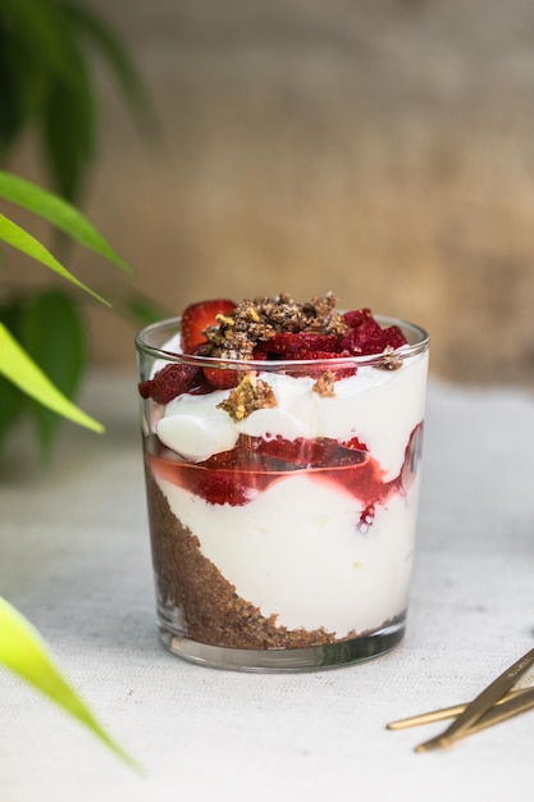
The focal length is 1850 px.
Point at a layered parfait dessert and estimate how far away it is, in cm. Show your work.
Position in the image: (281, 473)
Edges: (281, 296), (283, 650)
Apparent size = sqrt((283 - 281)^2 + (650 - 296)^2) = 354 px
True size ≈ 10.2 cm
Depth = focal length * true size / apparent size = 1850 * 10.2 / 354 = 53.3 cm
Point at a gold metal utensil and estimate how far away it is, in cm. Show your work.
Position in the image: (446, 712)
Edges: (386, 728), (533, 689)
Apparent size = sqrt((533 - 386)^2 + (728 - 689)^2) = 152 px
True size ≈ 4.2 cm
Depth = focal length * true size / apparent size = 1850 * 4.2 / 152 = 51.1 cm
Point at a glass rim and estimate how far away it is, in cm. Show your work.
Position in the image: (281, 363)
Edges: (140, 350), (427, 350)
Apparent size = 427 - 140 = 287 px
True size ≈ 8.3 cm
Depth = focal length * true size / apparent size = 1850 * 8.3 / 287 = 53.5 cm
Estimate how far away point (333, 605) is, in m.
0.54
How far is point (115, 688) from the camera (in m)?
0.54
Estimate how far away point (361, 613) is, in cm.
54.6
